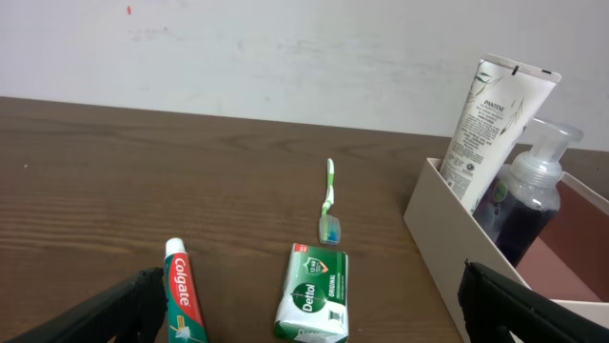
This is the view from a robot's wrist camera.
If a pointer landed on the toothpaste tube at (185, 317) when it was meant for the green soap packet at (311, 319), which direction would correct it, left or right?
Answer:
right
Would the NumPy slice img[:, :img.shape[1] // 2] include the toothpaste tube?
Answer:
yes
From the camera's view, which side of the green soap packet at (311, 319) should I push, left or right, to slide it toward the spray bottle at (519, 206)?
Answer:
left
